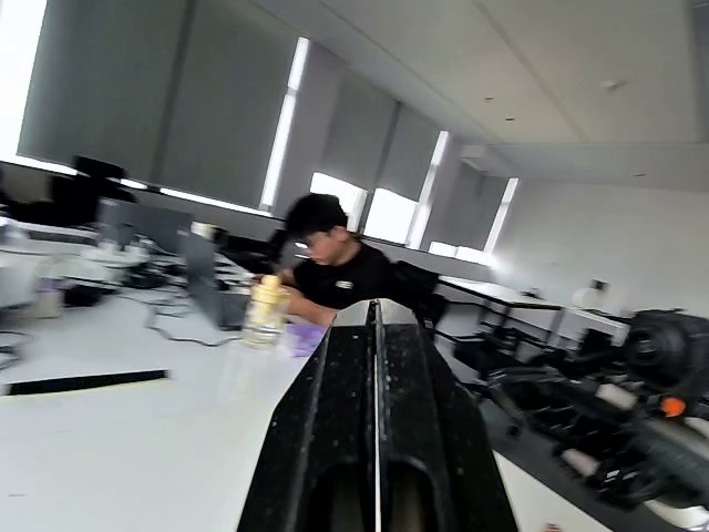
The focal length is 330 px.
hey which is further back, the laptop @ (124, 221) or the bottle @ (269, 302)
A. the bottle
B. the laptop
B.
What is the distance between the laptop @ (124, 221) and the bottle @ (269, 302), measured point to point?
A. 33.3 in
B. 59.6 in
A.
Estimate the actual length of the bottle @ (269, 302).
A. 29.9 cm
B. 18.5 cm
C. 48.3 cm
B.
